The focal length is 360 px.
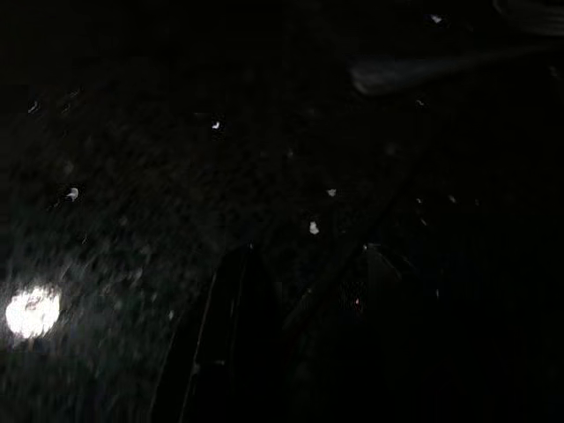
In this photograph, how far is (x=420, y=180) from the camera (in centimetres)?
15.3

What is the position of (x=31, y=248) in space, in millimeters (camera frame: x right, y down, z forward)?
(-91, 15, 129)

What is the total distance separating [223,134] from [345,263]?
0.076m

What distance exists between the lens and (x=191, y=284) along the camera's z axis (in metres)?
0.122

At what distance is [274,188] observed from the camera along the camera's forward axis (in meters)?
0.142

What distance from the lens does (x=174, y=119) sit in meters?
0.155

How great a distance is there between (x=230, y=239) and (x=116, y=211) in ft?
0.146

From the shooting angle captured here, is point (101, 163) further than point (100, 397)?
Yes

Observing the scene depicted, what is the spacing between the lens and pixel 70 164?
150 millimetres

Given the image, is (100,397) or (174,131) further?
(174,131)

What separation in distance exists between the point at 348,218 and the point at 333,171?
0.022m

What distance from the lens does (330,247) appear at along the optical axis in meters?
0.130

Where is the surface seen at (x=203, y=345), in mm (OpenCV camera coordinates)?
(-14, 25, 64)

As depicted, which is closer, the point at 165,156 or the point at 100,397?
the point at 100,397

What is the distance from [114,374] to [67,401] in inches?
0.54

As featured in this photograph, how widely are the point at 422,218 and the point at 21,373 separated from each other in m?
0.149

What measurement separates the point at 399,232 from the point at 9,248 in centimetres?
14.5

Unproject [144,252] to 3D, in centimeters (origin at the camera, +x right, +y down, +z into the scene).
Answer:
(-4.9, 1.6, 12.6)

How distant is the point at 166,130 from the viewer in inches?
5.99

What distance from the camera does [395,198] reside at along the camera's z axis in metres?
0.146

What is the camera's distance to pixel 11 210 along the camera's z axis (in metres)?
0.134
